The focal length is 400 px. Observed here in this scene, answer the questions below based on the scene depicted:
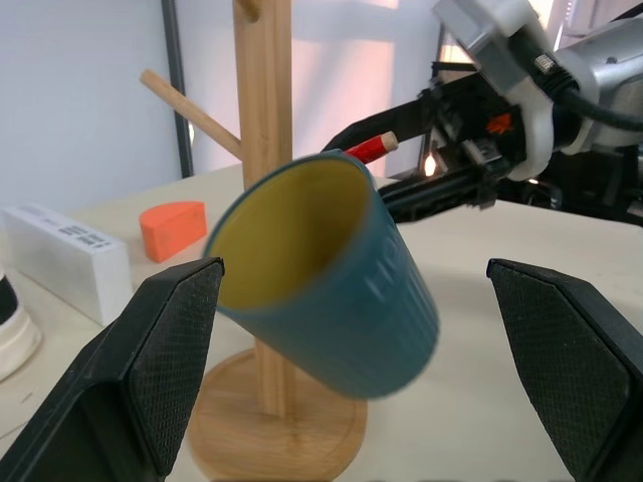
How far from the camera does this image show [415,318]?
0.166m

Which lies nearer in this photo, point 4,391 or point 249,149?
point 249,149

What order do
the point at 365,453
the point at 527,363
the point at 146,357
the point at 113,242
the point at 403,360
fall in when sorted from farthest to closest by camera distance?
the point at 113,242, the point at 365,453, the point at 403,360, the point at 527,363, the point at 146,357

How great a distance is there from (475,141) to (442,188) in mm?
33

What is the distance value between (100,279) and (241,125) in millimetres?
248

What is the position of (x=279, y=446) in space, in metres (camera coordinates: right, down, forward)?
(-0.027, 0.130, 0.250)

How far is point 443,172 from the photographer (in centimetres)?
19.3

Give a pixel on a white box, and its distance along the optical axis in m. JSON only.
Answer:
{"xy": [63, 259], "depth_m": 0.377}

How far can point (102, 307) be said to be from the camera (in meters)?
0.366

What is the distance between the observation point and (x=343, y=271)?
0.418 feet

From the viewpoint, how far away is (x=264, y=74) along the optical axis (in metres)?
0.182

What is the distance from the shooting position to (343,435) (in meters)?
0.258

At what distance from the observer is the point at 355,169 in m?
0.168

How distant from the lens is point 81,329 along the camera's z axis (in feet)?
1.208

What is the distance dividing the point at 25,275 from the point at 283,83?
0.424 m

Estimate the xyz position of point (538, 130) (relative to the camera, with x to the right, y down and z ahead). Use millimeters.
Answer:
(103, -54, 187)

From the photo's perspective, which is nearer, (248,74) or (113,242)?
(248,74)
